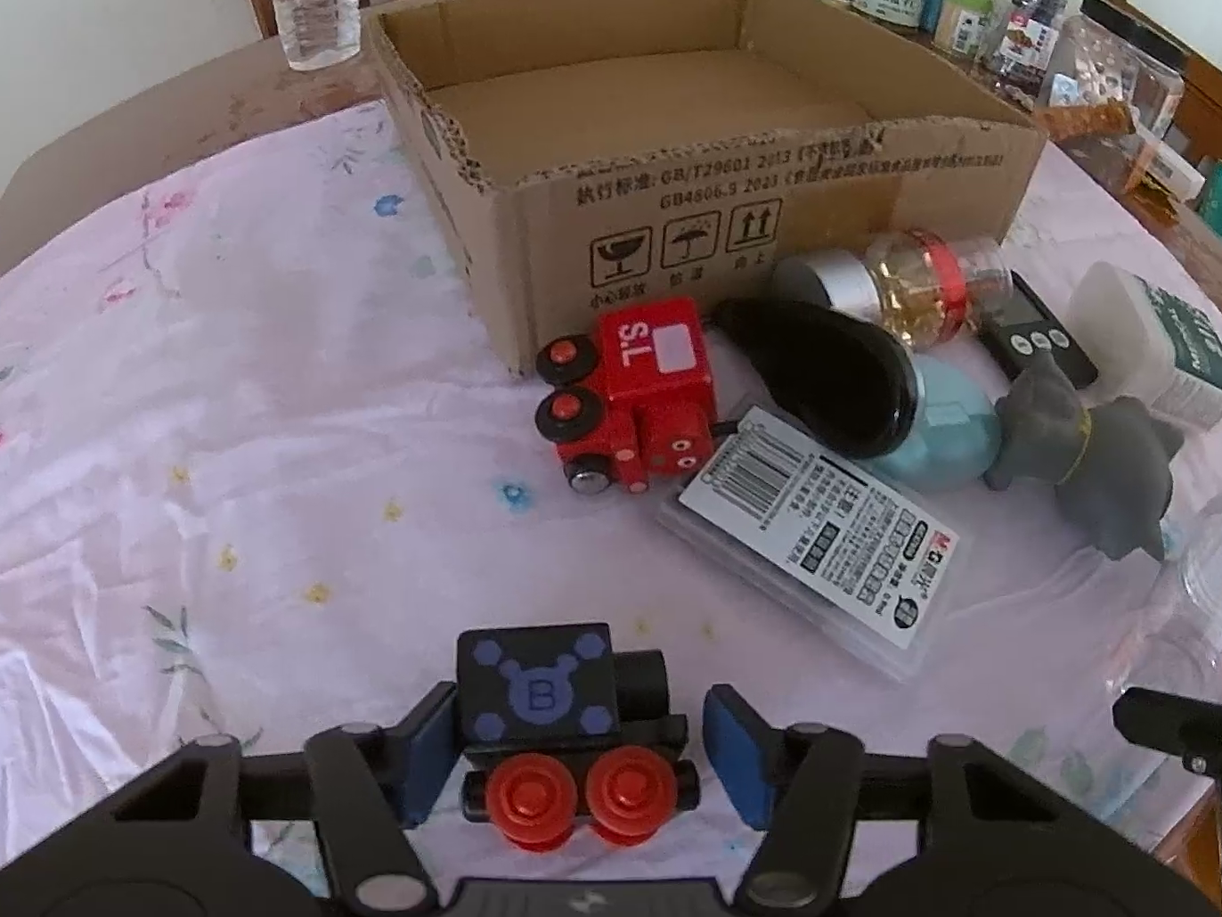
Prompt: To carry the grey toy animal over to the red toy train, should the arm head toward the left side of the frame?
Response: yes

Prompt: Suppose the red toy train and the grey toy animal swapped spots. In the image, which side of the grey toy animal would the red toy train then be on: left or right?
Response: right

